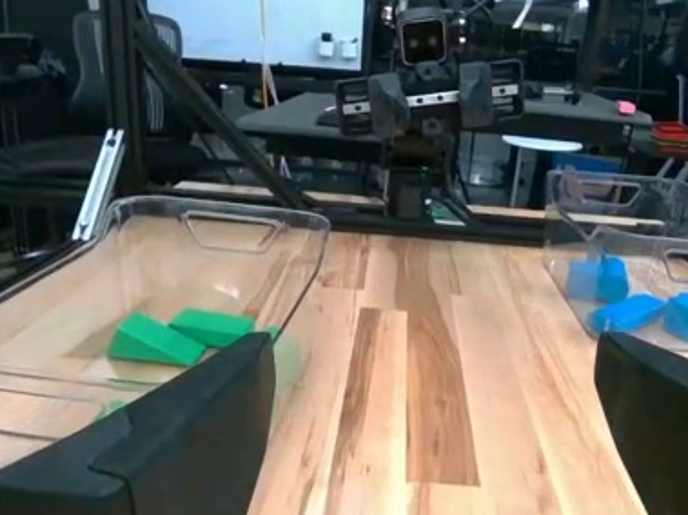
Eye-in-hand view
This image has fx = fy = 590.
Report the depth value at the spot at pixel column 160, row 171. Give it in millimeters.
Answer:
Approximately 860 mm.
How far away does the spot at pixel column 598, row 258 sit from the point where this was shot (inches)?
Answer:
21 in from the camera.
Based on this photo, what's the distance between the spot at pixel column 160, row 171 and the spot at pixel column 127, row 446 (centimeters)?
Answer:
roughly 84 cm
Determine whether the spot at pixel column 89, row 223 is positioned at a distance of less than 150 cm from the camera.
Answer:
yes
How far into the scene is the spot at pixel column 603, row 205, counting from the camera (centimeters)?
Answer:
Maybe 70 cm.
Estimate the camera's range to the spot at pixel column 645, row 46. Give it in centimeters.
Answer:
About 376 cm from the camera.
